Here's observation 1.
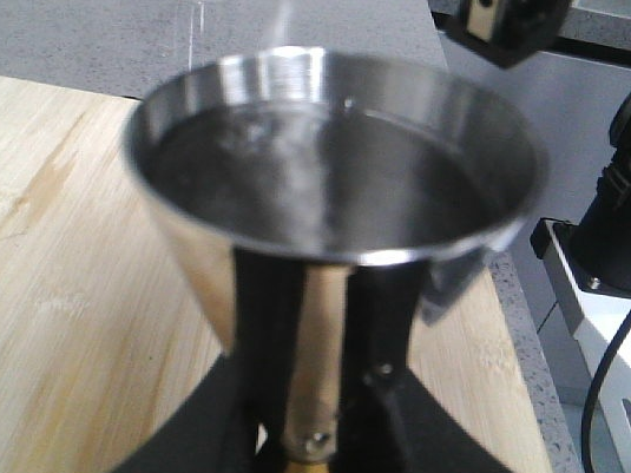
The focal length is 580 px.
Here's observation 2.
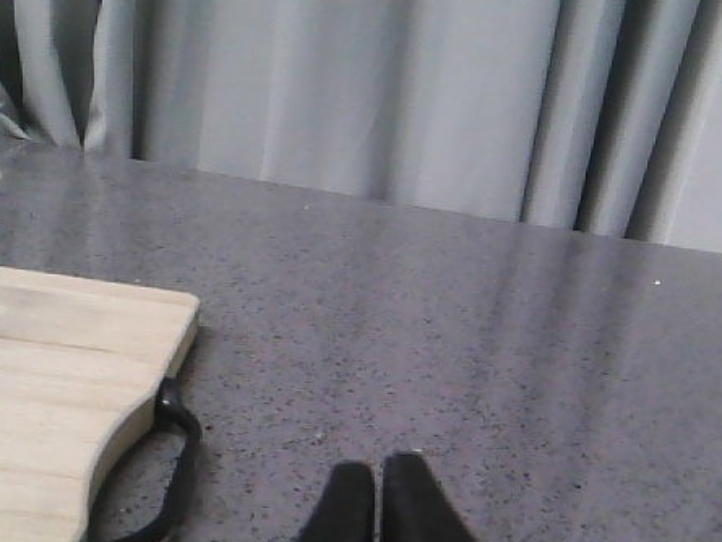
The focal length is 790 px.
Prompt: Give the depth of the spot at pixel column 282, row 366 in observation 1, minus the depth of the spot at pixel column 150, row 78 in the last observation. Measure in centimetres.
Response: -62.1cm.

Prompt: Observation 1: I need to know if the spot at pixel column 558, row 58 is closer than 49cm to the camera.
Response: No.

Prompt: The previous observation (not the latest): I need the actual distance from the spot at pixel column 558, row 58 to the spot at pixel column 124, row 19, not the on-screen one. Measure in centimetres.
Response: 58.7cm.

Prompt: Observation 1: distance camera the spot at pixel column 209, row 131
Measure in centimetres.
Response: 13.0cm.

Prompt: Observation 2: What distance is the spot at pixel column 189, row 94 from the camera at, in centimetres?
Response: 71.4cm.

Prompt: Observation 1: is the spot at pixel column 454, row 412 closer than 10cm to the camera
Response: No.

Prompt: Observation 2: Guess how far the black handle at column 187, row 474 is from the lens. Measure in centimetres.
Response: 26.4cm.

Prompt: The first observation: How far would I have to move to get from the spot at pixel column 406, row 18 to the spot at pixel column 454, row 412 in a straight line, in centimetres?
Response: 47.4cm.

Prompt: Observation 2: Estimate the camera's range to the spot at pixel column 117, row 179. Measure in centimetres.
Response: 63.1cm.

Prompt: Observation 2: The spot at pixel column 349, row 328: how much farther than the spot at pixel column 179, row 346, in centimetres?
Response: 8.8cm.

